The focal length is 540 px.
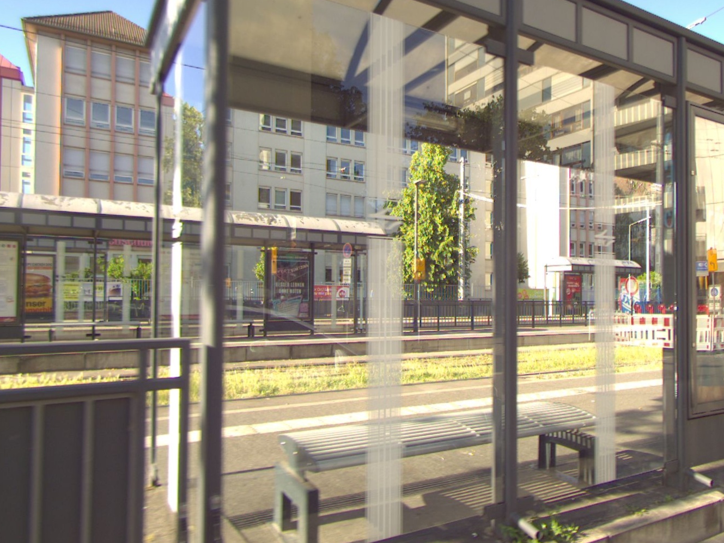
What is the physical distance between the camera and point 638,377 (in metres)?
6.73

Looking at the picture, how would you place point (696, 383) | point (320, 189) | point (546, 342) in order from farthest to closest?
point (320, 189) → point (546, 342) → point (696, 383)

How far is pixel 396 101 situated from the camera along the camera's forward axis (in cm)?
227

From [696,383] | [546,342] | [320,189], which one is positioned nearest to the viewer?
[696,383]

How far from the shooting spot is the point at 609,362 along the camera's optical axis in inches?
112

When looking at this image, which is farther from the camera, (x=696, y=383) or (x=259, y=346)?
(x=259, y=346)

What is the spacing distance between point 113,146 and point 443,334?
1202 inches

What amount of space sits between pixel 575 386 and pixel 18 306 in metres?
11.7

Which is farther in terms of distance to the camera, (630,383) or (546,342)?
(546,342)

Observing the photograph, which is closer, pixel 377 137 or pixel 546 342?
pixel 377 137

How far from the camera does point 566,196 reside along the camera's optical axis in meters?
56.5

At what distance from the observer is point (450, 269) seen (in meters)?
43.1

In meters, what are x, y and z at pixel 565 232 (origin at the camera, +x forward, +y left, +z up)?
(56.20, -21.63, 3.98)

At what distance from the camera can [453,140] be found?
15.1ft

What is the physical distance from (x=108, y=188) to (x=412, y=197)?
22.4 m

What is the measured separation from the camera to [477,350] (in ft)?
43.2

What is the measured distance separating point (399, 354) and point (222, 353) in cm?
397

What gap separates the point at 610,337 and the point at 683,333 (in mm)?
712

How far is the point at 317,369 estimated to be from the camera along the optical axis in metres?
10.6

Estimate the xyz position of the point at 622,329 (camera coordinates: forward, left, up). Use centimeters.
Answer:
(1730, -855, -182)

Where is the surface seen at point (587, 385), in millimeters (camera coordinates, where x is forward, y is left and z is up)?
(6147, -2630, -1284)

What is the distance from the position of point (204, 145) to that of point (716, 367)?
133 inches

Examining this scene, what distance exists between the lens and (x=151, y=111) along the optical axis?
309cm
